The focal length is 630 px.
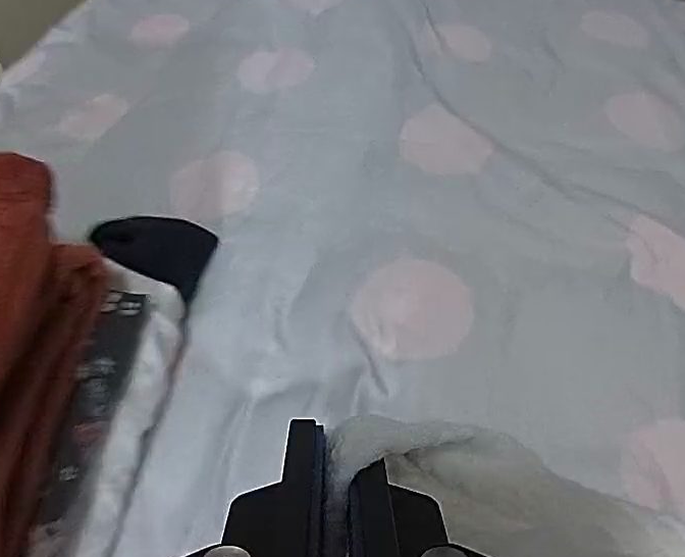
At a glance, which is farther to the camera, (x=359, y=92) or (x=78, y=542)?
(x=359, y=92)

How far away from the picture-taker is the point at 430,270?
40.0 cm

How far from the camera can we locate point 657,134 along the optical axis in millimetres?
464

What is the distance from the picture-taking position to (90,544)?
290 mm

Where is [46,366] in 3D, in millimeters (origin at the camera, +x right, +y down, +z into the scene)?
(-145, 43, 285)

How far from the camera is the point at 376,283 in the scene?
39.9cm

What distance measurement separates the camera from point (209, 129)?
1.704ft

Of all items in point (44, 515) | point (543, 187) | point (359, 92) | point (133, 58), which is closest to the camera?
point (44, 515)

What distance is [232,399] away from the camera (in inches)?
14.10

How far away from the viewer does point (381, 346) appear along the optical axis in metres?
0.369

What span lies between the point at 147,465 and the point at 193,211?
19.7 centimetres

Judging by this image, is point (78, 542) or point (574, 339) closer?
point (78, 542)

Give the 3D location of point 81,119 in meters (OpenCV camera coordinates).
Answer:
(-0.249, -0.152, 0.555)

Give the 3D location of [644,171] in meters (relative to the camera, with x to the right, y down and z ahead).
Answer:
(0.230, -0.081, 0.438)

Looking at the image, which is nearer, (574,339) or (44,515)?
(44,515)

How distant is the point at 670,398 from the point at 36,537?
34.6cm

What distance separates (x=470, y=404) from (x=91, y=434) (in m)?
0.203

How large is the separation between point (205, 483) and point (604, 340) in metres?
0.245

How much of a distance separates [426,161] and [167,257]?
203mm

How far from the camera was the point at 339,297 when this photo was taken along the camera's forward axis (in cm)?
39.4

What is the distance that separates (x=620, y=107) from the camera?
488 millimetres

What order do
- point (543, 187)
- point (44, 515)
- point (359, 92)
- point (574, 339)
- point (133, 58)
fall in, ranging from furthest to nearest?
point (133, 58) > point (359, 92) > point (543, 187) > point (574, 339) > point (44, 515)

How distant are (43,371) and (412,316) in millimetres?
213
